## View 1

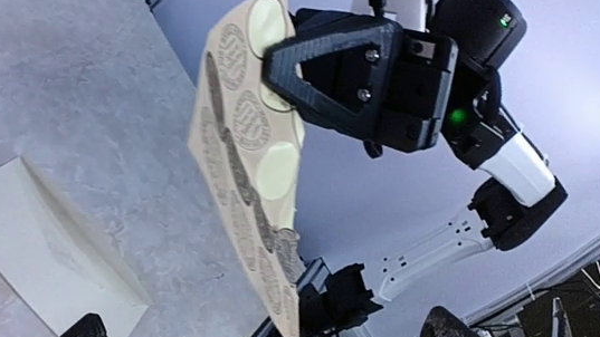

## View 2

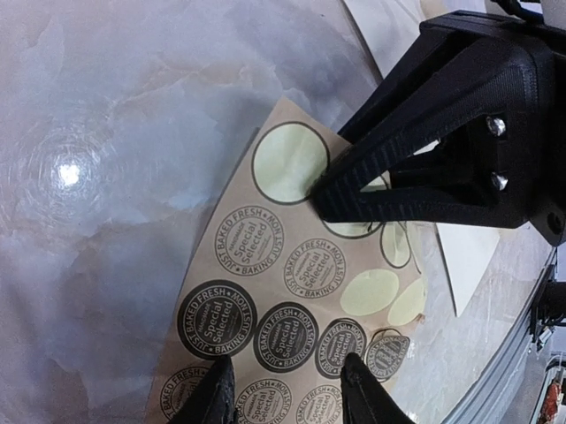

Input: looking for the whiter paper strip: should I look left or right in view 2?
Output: Right.
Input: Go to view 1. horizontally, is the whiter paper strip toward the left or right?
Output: Left.
